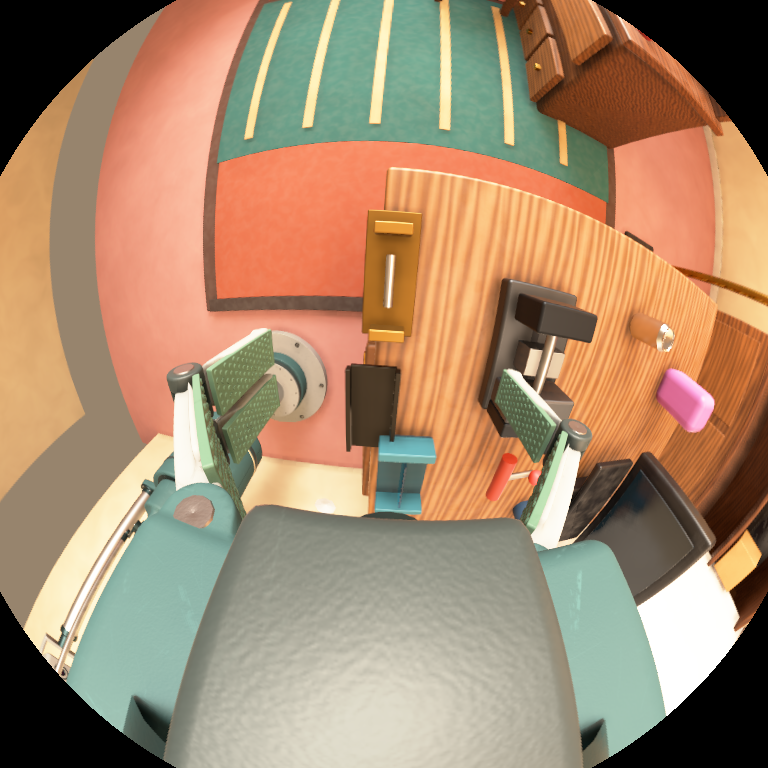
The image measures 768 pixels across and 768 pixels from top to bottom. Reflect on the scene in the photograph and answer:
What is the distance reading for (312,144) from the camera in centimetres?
83.1

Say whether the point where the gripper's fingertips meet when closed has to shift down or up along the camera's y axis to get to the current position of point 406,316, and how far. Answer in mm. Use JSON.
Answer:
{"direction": "up", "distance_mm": 113}

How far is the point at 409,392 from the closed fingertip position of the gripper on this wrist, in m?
0.362

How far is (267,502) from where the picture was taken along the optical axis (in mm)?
1372

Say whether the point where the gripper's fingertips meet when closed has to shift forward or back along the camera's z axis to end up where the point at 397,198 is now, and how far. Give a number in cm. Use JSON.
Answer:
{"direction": "forward", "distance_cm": 19.2}

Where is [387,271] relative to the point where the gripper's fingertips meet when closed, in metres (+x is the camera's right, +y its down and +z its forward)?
(0.003, -0.178, 0.222)

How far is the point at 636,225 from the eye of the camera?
0.866m

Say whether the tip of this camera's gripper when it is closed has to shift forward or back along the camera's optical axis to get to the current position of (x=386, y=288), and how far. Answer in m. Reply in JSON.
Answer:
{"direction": "forward", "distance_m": 0.235}

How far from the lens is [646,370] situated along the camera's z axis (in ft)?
1.573

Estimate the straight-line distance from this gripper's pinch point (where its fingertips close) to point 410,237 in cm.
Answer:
31.7

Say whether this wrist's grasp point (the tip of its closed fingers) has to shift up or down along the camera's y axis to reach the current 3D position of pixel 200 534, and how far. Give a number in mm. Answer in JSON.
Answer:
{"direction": "down", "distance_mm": 33}

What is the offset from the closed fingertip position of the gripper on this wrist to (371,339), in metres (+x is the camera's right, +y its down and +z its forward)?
(-0.023, -0.069, 0.250)

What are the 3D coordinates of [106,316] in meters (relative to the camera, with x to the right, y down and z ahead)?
(-2.267, -0.551, 1.231)

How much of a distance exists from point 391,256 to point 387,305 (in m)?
0.082

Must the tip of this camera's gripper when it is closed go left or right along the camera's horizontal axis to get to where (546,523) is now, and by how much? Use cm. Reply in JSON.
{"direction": "right", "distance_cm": 5.2}

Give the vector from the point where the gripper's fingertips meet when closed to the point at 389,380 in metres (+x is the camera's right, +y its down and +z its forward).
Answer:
(0.008, -0.003, 0.335)

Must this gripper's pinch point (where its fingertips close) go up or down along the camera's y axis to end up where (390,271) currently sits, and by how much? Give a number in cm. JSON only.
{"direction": "up", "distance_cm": 17.7}

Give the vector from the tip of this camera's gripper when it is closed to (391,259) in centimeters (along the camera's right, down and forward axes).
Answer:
(1.0, -19.5, 21.2)
